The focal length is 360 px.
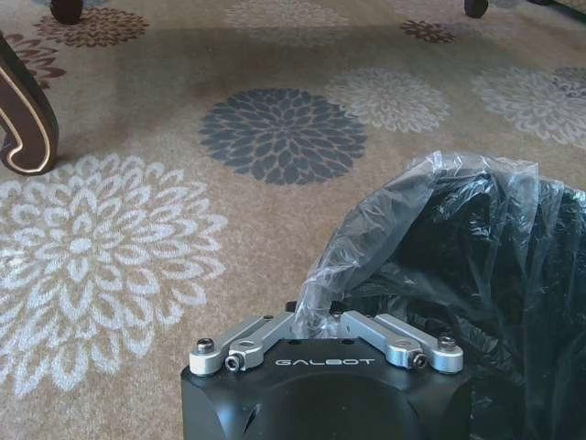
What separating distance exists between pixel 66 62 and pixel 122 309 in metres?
0.766

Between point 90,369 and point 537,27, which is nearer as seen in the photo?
point 90,369

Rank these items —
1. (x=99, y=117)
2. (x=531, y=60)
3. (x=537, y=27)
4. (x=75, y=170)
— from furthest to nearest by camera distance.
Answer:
(x=537, y=27)
(x=531, y=60)
(x=99, y=117)
(x=75, y=170)

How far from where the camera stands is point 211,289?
536 millimetres

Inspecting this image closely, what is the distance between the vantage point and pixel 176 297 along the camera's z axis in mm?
520

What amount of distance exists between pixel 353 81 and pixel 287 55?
0.225m

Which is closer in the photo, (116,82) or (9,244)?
(9,244)

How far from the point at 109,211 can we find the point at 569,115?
3.914ft

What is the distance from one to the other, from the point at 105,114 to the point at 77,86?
144 mm

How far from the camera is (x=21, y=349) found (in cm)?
45.1

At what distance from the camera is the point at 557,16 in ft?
5.294

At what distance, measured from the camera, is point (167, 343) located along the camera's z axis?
47.6 centimetres

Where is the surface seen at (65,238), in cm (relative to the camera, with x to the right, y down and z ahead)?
(-36.3, 2.1, 56.8)

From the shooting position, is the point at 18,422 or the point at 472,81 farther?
the point at 472,81

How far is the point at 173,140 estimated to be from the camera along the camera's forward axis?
0.756 meters

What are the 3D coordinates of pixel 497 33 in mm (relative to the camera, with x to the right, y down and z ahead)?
(792, -748, 1397)

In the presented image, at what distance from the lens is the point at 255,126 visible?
821 mm

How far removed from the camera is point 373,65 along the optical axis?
43.07 inches

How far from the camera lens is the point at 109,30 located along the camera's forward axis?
3.522ft

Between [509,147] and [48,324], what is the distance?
0.991 meters

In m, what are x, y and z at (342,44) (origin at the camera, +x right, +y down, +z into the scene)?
(0.158, -0.592, 1.177)

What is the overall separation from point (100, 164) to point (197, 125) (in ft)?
0.724

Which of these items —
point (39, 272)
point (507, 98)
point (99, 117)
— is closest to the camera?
point (39, 272)
